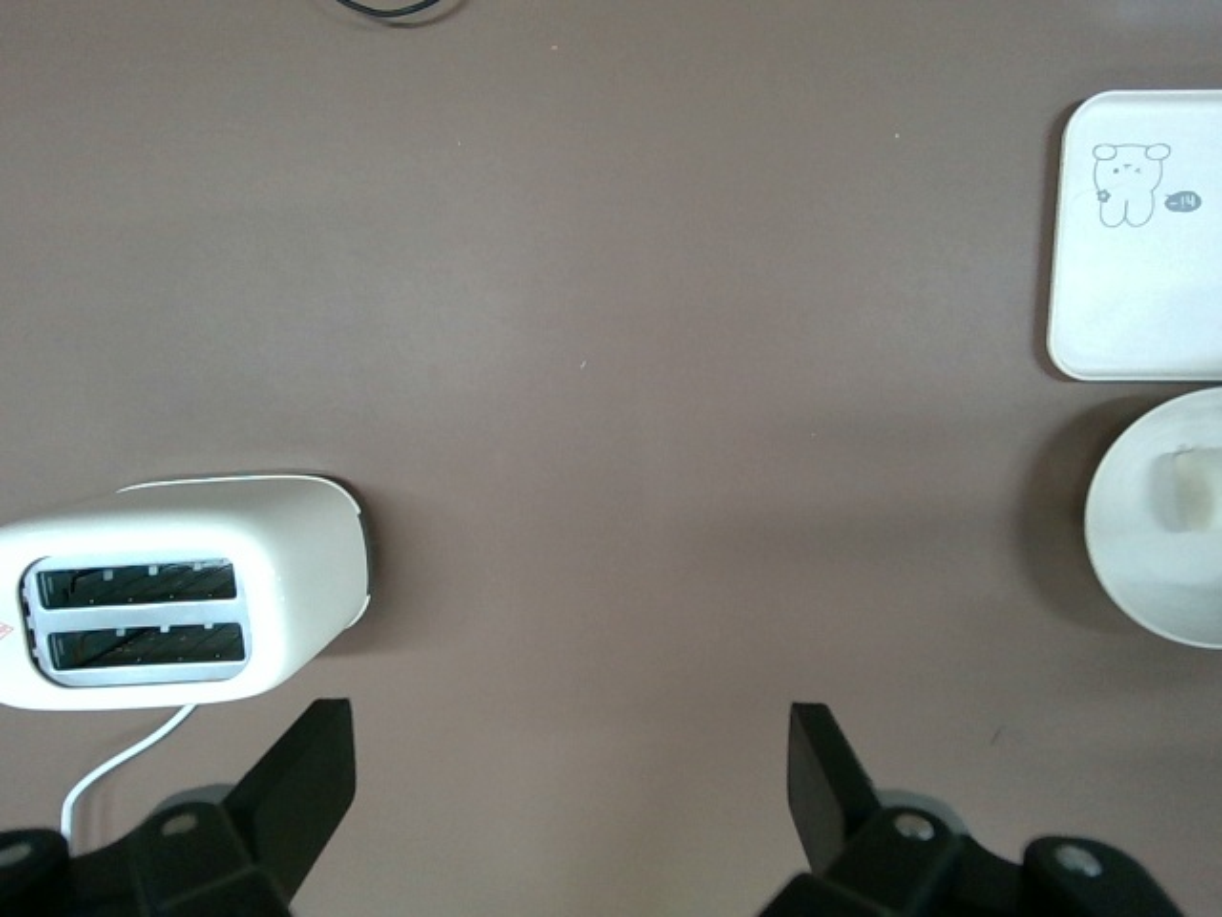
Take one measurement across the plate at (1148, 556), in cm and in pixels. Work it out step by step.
Actual size ~ 18.5 cm
Opposite edges: (1153, 409), (1153, 633)
Size in the image = 633 - 409 = 224 px
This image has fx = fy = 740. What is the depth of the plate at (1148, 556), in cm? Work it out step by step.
Distance from the camera = focal length * actual size / size in the image = 740 * 18.5 / 224 = 61.1 cm
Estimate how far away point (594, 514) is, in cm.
62.1
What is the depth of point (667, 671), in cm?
63.9
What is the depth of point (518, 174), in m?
0.585
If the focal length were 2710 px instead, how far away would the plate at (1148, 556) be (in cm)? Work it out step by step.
Distance from the camera = focal length * actual size / size in the image = 2710 * 18.5 / 224 = 223.8 cm
